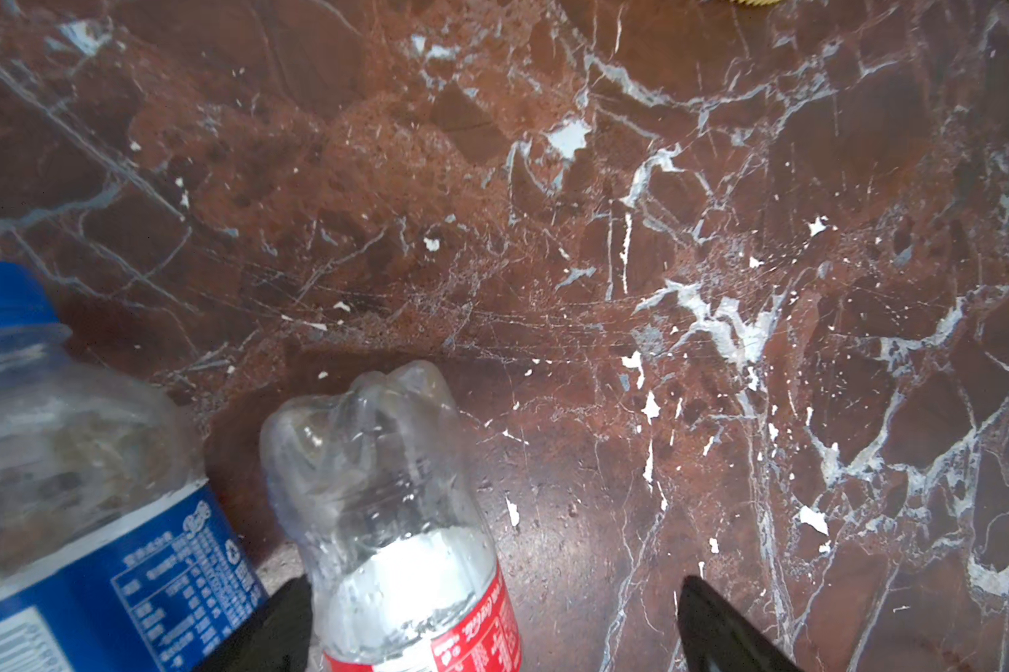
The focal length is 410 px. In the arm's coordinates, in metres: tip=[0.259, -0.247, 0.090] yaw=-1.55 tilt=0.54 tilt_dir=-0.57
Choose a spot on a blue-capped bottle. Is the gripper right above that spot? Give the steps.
Blue-capped bottle: at (79, 574)
Going straight down, the gripper lands at: (459, 552)
Offset right in the image ≈ -0.087 m
Offset up in the image ≈ 0.009 m (as if seen from straight overhead; perspective puts the point's pixel below the landing spot)
Image right, in the arm's axes = (cos(yaw), sin(yaw)) = (cos(-1.55), sin(-1.55)) = (0.021, -1.000)
Image up, in the arm's axes = (-sin(yaw), cos(yaw)) = (1.000, 0.021)
Move = offset right × image right + offset up × image up = -0.087 × (0.021, -1.000) + 0.009 × (1.000, 0.021) = (0.007, 0.087) m
New position = tip + move = (0.259, -0.247) + (0.007, 0.087) = (0.266, -0.160) m
Length of the move = √(0.007² + 0.087²) = 0.087 m
Lined up (within 0.02 m)? 0.087 ≥ 0.02, so no
